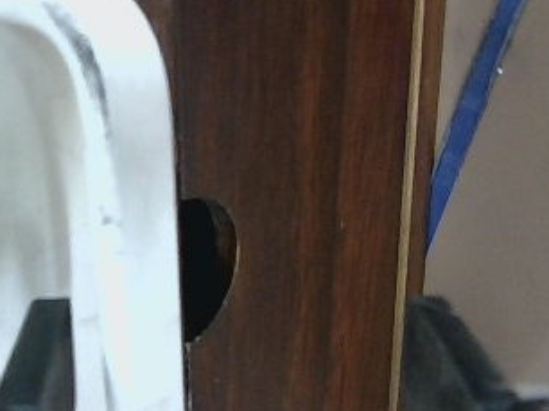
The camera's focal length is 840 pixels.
Input: I'd like to know the distance between the point at (449, 115) and the point at (252, 227). Give it in centimeters. Return JSON.
Output: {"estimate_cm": 8.7}
Input: How much distance separates the camera from the point at (87, 94)? Give it in centimeters. Return JSON.
Output: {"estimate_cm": 11.9}
Input: I'm checking: the point at (505, 257) further than 60 cm from the camera? Return JSON.
Output: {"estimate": false}
Input: Report the depth value at the point at (252, 227). Give it in centimeters. Return JSON.
Output: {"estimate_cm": 21.8}
Input: What's the length of the vector from the point at (87, 94) to the point at (505, 257)? Give it in centimeters. Return JSON.
Output: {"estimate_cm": 19.0}
Input: From the camera, how far is the point at (316, 43)? Give it in centimeters. Return JSON.
Output: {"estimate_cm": 21.6}
Input: Does the gap between the lens and the point at (390, 192) exceed 20 cm? Return JSON.
Output: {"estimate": true}
